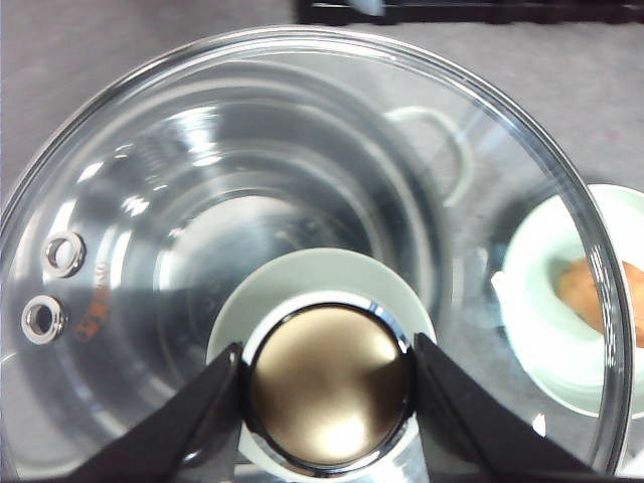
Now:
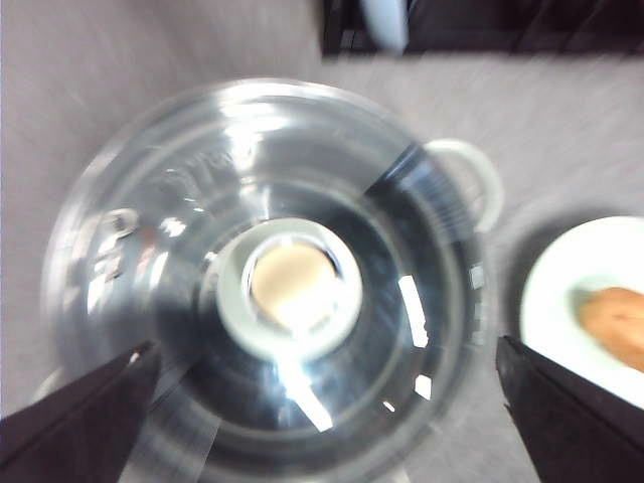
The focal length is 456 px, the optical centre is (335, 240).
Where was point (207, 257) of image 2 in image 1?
[173, 233]
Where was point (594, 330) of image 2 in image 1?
[570, 300]
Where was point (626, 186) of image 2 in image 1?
[607, 154]
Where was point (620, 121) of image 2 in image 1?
[602, 87]
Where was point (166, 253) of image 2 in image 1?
[129, 232]
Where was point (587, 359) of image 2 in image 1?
[565, 328]
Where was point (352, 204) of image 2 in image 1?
[325, 176]
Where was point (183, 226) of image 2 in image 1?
[146, 204]
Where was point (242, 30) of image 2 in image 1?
out of view
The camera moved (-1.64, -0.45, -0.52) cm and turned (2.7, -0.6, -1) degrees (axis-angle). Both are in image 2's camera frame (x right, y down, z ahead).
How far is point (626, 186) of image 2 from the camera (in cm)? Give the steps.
In image 1: (607, 154)
Lens distortion: small
Corrected for the turn = (607, 154) rotated by (-2.7, 0.6, 1) degrees = (613, 180)
Disparity in x = 613 - 626 = -13 px
Pixels from centre = 613 - 335 = 278 px
Depth = (focal length * move right - pixels from centre * move ahead) / disparity = (456 * (-1.64) - 278 * (-0.52)) / (-13) = (-747.84 - (-144.56)) / (-13) = -603.28 / (-13) = 46.4 cm
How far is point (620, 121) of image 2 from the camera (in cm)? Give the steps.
In image 1: (602, 87)
Lens distortion: small
Corrected for the turn = (602, 87) rotated by (-2.7, 0.6, 1) degrees = (607, 114)
Disparity in x = 607 - 620 = -13 px
Pixels from centre = 607 - 335 = 272 px
Depth = (focal length * move right - pixels from centre * move ahead) / disparity = (456 * (-1.64) - 272 * (-0.52)) / (-13) = (-747.84 - (-141.44)) / (-13) = -606.4 / (-13) = 46.6 cm
